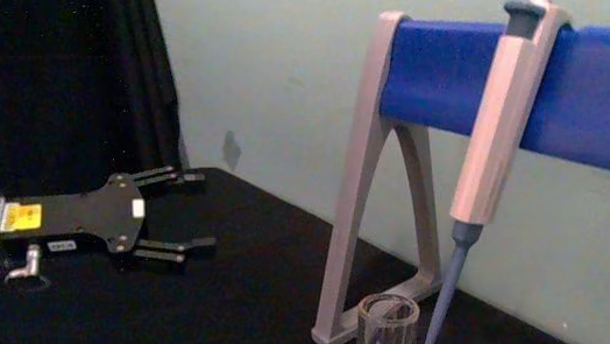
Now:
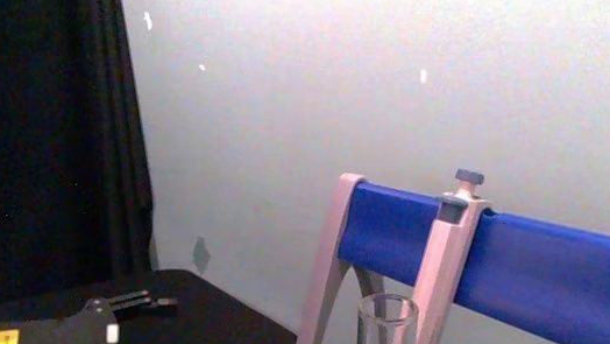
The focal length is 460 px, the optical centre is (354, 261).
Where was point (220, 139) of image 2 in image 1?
[241, 12]
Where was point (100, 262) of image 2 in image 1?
[131, 165]
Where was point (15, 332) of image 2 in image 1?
[38, 207]
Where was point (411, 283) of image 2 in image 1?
[466, 133]
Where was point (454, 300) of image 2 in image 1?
[520, 144]
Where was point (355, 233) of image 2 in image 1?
[399, 83]
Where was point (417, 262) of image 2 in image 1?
[473, 106]
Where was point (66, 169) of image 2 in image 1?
[85, 63]
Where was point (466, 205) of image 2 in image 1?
[543, 13]
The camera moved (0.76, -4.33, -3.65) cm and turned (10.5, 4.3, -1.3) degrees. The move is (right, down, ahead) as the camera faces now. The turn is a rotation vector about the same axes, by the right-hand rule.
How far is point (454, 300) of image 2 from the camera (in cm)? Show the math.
In image 1: (520, 144)
Lens distortion: small
With the camera's turn undone = (520, 144) rotated by (-10.5, -4.3, 1.3) degrees = (479, 236)
Disparity in y = 236 − 300 = -64 px
Pixels from centre = 236 − 261 = -25 px
Depth = (focal length × move down − pixels from centre × move ahead) ÷ disparity = (460 × (-4.33) − (-25) × (-3.65)) ÷ (-64) = (-1991.8 − 91.25) ÷ (-64) = -2083.05 ÷ (-64) = 32.5 cm
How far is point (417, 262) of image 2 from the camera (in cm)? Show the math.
In image 1: (473, 106)
Lens distortion: small
With the camera's turn undone = (473, 106) rotated by (-10.5, -4.3, 1.3) degrees = (435, 199)
Disparity in y = 199 − 262 = -63 px
Pixels from centre = 199 − 261 = -62 px
Depth = (focal length × move down − pixels from centre × move ahead) ÷ disparity = (460 × (-4.33) − (-62) × (-3.65)) ÷ (-63) = (-1991.8 − 226.3) ÷ (-63) = -2218.1 ÷ (-63) = 35.2 cm
